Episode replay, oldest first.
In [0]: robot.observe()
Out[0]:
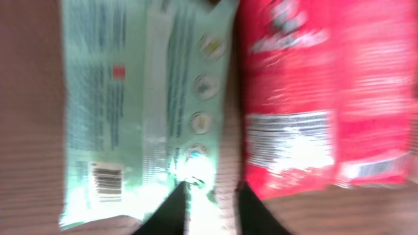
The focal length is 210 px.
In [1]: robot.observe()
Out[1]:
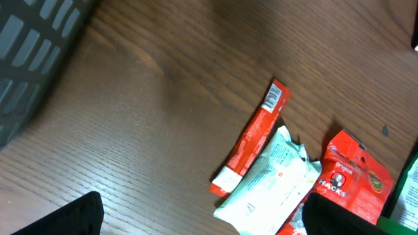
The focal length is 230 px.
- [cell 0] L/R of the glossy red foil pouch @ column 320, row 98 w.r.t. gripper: right
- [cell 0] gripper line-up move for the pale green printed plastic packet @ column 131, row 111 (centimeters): left: 3.7 / up: 3.1
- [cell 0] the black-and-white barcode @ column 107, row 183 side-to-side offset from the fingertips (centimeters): left: 5.1
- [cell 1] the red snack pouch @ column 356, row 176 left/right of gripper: right
